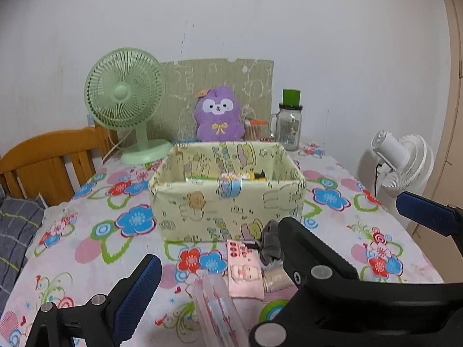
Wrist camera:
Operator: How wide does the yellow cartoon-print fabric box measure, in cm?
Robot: 18.6
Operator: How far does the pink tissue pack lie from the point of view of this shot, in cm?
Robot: 21.8
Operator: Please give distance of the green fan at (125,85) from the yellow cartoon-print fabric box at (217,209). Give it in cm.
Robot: 37.9
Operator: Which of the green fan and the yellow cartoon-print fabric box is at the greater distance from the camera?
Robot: green fan
